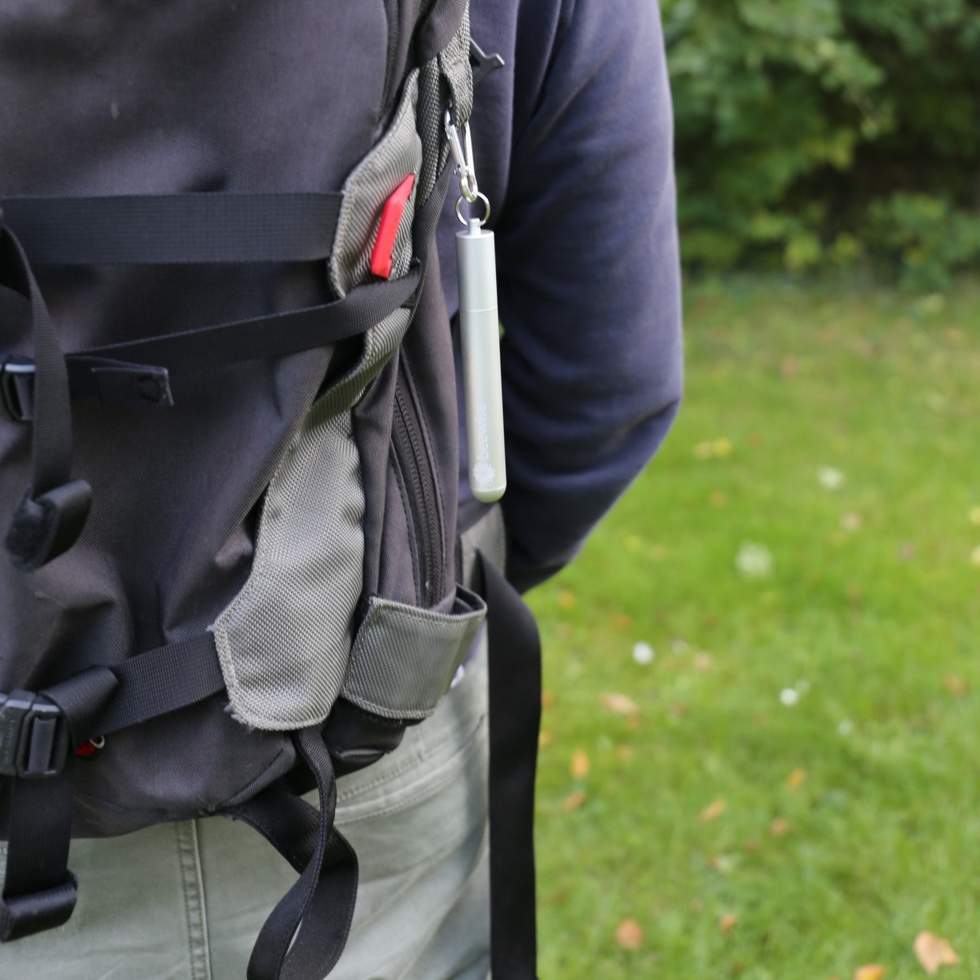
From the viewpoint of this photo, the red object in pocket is 86.3 centimetres away.
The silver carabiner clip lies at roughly 91.2 centimetres from the camera.
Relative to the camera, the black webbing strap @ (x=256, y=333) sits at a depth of 84.8 centimetres.
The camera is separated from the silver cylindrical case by 95.5 centimetres.
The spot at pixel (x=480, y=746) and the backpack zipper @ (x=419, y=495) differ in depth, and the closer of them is the backpack zipper @ (x=419, y=495).
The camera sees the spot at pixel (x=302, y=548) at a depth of 89.1 centimetres.
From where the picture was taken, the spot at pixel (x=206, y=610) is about 89.4 centimetres away.
